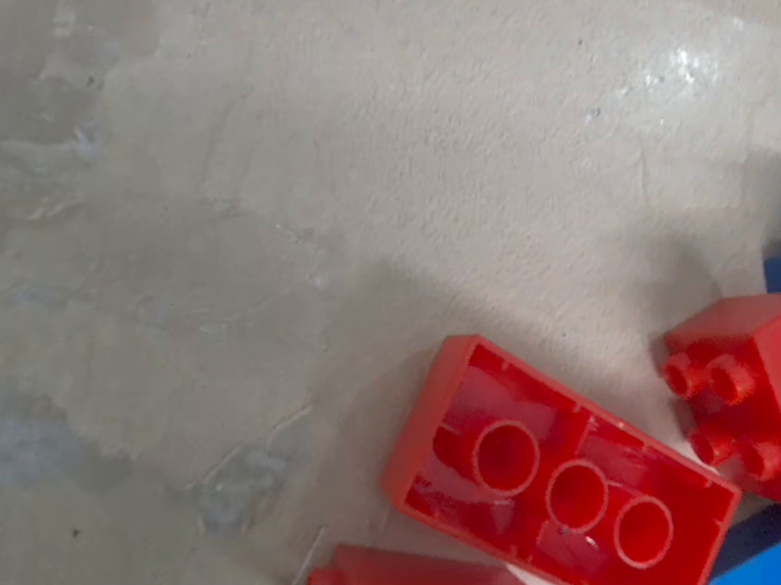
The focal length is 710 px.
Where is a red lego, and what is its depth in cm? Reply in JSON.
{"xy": [536, 477], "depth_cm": 13.4}
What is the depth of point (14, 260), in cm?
12.3
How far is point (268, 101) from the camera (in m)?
0.14
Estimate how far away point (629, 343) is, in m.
0.16
